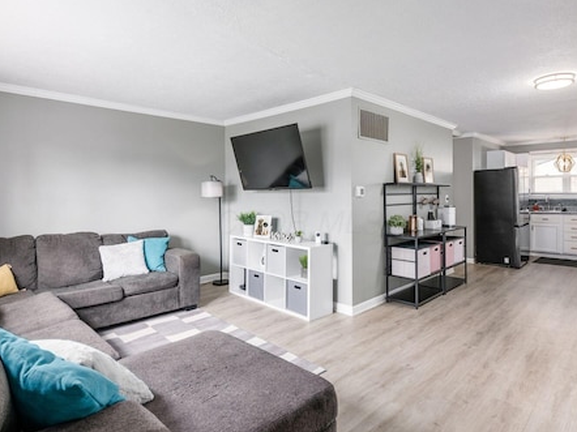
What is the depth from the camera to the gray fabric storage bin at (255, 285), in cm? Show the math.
Edge pixels: (255, 271), (255, 299)
True size parallel to the image plane ≈ 33.1 cm
Size in the image = 299 - 271 = 28 px
Focal length ≈ 370 px
Distance = focal length * true size / size in the image = 370 * 33.1 / 28 = 437.4 cm
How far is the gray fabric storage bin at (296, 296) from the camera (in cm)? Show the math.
Edge pixels: (298, 282), (298, 314)
True size parallel to the image plane ≈ 34.3 cm
Size in the image = 314 - 282 = 32 px
Distance = focal length * true size / size in the image = 370 * 34.3 / 32 = 396.6 cm
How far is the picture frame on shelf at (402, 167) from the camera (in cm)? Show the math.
Edge pixels: (400, 153), (402, 183)
True size parallel to the image plane ≈ 37.0 cm
Size in the image = sqrt((402 - 400)^2 + (183 - 153)^2) = 30 px
Distance = focal length * true size / size in the image = 370 * 37.0 / 30 = 456.3 cm
